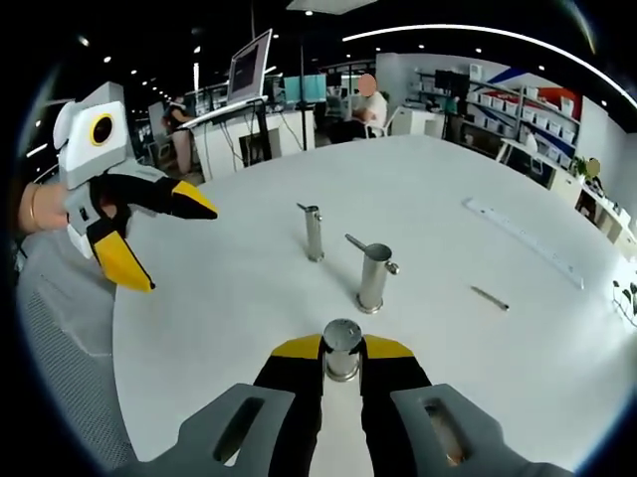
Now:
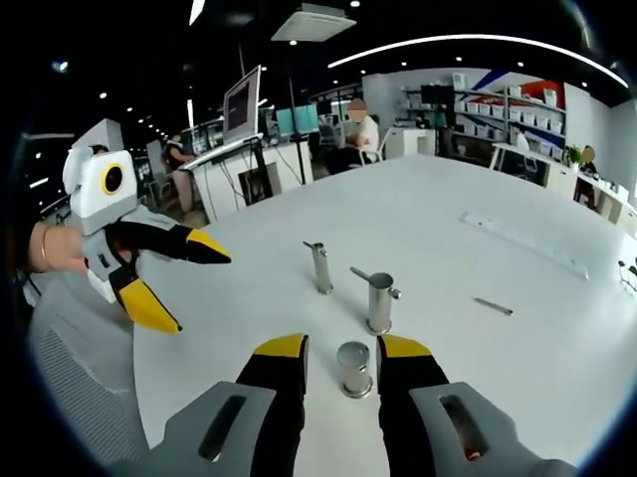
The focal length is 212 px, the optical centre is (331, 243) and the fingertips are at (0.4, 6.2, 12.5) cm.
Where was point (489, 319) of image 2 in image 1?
[484, 311]
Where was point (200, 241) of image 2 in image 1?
[186, 194]
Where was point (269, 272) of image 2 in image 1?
[259, 234]
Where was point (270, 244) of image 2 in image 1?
[263, 206]
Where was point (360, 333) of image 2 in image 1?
[350, 309]
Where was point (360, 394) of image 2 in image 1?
[345, 377]
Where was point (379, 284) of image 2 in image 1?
[376, 256]
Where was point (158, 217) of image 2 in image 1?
[147, 169]
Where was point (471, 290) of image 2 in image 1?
[468, 278]
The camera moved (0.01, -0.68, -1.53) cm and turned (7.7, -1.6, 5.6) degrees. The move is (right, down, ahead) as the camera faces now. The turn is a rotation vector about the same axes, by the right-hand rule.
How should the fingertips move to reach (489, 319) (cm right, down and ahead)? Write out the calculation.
In image 1: (484, 311)
Lens distortion: too large to triangulate
Estimated depth ≈ 17.0 cm
Right of the camera ≈ 17.1 cm
Down from the camera ≈ 8.2 cm
Offset = (right, down, depth) − fingertips = (17.1, 8.2, 17.0) − (0.4, 6.2, 12.5) = (16.7, 2.0, 4.5) cm
Would closing now pinch that exact spot? no
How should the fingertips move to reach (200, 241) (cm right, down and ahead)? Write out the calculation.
In image 1: (186, 194)
Lens distortion: too large to triangulate
Estimated depth ≈ 16.3 cm
Right of the camera ≈ -11.6 cm
Down from the camera ≈ -0.1 cm
Offset = (right, down, depth) − fingertips = (-11.6, -0.1, 16.3) − (0.4, 6.2, 12.5) = (-12.0, -6.3, 3.8) cm
Would closing now pinch that exact spot? no
